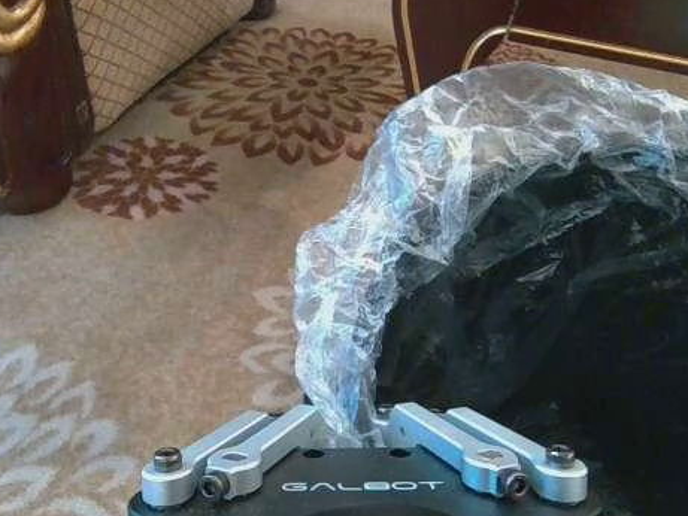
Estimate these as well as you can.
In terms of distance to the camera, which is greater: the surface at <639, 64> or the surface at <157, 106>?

The surface at <157, 106>

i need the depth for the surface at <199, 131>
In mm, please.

1004 mm

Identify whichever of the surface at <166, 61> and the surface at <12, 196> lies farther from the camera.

The surface at <166, 61>

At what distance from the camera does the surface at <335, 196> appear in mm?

905 mm

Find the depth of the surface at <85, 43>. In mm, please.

791 mm

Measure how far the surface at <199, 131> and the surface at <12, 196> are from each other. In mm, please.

342 mm

